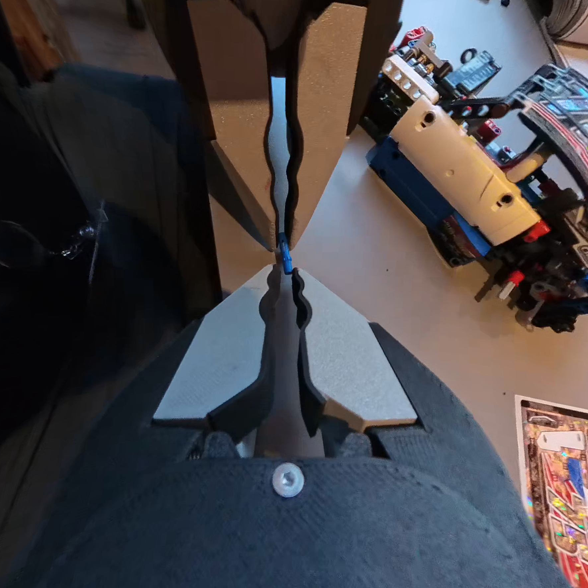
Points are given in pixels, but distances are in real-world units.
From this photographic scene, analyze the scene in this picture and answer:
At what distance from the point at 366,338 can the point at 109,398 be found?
0.658 ft

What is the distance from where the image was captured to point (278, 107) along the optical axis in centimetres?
19.6

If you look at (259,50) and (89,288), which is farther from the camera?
(89,288)

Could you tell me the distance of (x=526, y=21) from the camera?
0.987ft

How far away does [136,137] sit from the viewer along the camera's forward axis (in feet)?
0.783

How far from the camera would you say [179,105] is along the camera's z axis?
273 millimetres

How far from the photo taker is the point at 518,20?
0.298 m

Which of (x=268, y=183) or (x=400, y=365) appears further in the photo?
(x=268, y=183)

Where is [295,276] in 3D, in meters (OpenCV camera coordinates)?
(0.001, -0.008, 0.126)

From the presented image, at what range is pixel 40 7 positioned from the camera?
0.686m

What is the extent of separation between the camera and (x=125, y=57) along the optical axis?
96.6 centimetres

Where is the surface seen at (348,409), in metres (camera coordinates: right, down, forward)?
(0.014, 0.029, 0.067)

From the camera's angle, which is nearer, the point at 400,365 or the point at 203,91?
the point at 400,365

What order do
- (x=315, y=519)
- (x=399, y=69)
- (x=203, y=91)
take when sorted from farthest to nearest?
(x=399, y=69) > (x=203, y=91) > (x=315, y=519)

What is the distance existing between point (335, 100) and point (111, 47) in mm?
1366

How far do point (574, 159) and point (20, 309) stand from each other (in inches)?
13.06

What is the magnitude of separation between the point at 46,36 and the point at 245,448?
44.93 inches

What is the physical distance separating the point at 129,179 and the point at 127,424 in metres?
0.235

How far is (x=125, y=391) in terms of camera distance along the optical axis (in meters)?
0.070

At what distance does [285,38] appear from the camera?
0.348 feet

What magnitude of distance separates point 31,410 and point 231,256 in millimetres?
188

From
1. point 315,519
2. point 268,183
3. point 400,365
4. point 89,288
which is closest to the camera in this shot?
point 315,519

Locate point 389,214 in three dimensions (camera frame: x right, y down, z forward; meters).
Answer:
(0.068, -0.057, 0.193)
